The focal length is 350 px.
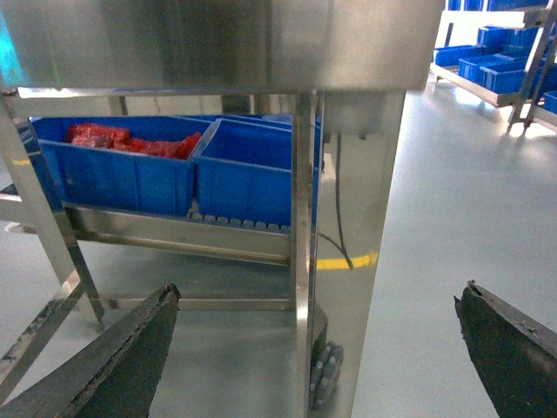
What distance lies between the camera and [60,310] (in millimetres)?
804

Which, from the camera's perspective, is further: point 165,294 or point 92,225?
point 92,225

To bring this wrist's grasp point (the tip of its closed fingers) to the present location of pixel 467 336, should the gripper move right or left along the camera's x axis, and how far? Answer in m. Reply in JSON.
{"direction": "right", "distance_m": 0.042}

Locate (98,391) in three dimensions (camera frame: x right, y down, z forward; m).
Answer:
(-0.037, 0.035, 0.069)

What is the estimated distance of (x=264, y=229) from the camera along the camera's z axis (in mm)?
943

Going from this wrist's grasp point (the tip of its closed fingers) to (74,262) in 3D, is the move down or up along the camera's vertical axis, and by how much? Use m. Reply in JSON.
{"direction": "down", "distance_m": 0.089}

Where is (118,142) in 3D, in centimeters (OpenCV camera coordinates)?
(-51.9, -23.7, 110.2)

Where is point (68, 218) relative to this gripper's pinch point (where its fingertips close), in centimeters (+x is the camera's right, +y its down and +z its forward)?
(-52.2, -2.0, 73.1)

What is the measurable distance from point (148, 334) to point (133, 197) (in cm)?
93.3

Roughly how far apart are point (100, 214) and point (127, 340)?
939mm

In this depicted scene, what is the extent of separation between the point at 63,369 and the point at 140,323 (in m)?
0.018

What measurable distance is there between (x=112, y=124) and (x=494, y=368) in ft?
4.161

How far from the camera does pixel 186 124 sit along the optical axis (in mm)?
1152

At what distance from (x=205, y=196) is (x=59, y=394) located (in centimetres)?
89.7

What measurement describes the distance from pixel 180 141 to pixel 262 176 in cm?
41.8

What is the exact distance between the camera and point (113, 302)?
1.012 metres

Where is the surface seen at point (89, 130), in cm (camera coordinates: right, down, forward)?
(-61.3, -27.6, 110.2)

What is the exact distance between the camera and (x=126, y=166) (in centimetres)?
88.7

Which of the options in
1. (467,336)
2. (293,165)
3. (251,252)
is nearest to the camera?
(467,336)

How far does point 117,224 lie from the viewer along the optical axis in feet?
3.038

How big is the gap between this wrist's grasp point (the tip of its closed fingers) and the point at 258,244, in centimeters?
85.5

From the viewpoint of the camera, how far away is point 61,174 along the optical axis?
90.4 cm

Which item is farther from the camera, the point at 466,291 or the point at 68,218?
the point at 68,218

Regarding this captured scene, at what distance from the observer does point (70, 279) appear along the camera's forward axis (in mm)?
871

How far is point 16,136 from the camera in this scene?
680 mm

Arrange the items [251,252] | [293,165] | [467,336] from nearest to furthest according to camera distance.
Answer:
1. [467,336]
2. [293,165]
3. [251,252]

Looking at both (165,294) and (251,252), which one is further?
(251,252)
